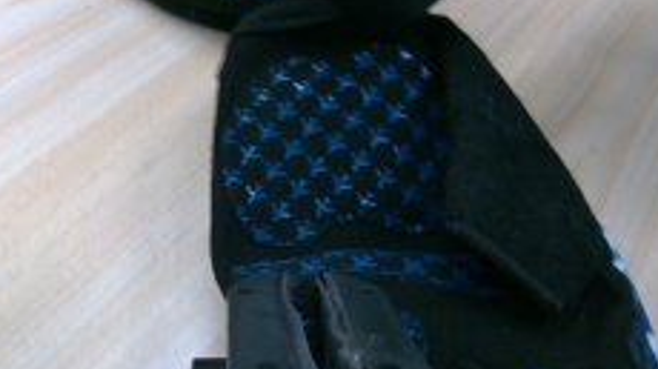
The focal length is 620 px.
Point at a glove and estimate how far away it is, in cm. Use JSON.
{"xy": [393, 178], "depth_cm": 11.9}
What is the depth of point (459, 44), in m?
0.130
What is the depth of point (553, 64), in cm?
22.3
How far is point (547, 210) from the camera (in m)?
0.096
